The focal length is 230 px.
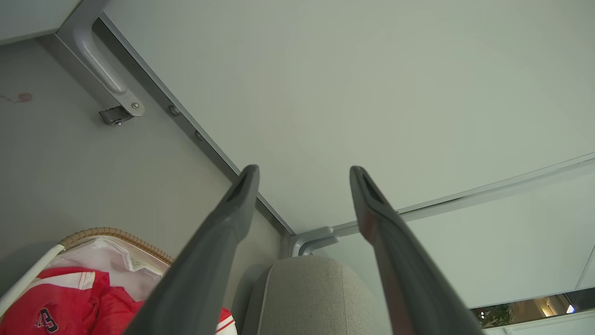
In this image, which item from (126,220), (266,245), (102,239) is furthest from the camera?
(266,245)

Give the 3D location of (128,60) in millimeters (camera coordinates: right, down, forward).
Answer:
(-455, -269, 591)

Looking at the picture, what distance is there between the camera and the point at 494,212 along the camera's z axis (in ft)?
2.599

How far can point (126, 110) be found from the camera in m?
0.488

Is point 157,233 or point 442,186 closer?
point 157,233

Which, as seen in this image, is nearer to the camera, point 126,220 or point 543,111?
point 126,220

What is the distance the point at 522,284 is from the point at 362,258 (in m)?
0.880

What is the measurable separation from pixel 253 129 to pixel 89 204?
1.331 ft

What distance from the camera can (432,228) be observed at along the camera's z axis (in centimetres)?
87.4

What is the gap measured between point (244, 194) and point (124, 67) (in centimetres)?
72.6

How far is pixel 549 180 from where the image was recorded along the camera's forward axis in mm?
665

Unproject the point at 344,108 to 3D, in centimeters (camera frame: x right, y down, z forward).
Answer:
(12.5, -13.8, 60.1)

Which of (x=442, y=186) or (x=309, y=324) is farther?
(x=442, y=186)

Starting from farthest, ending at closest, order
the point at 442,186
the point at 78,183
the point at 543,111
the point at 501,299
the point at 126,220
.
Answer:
the point at 501,299
the point at 442,186
the point at 543,111
the point at 126,220
the point at 78,183

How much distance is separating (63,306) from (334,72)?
627 millimetres

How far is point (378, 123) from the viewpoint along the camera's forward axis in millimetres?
619

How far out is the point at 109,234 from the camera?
31.7 centimetres

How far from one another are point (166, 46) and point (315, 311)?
2.358 feet

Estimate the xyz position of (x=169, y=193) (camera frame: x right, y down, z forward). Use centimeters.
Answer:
(-33.5, 8.8, 58.8)

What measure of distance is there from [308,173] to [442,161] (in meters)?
0.412

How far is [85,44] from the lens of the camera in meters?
0.414

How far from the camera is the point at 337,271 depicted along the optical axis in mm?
602

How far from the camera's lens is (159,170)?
0.588 meters
